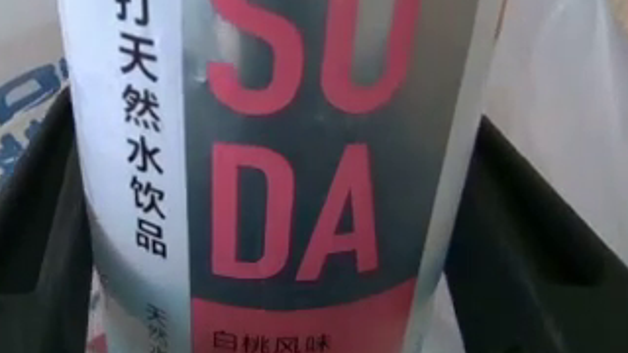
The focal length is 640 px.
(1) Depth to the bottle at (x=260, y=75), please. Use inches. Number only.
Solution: 2.6
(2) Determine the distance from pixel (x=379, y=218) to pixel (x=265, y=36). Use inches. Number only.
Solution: 1.1
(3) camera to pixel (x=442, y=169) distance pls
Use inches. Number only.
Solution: 3.3
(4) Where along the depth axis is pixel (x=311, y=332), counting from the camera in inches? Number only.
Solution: 3.4
